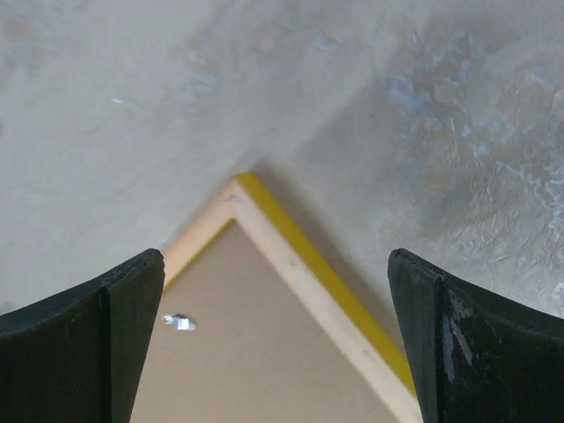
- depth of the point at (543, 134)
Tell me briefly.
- 154 millimetres.
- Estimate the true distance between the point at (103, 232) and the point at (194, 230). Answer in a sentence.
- It's about 89 millimetres.
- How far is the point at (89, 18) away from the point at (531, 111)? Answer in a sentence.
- My estimate is 248 millimetres.
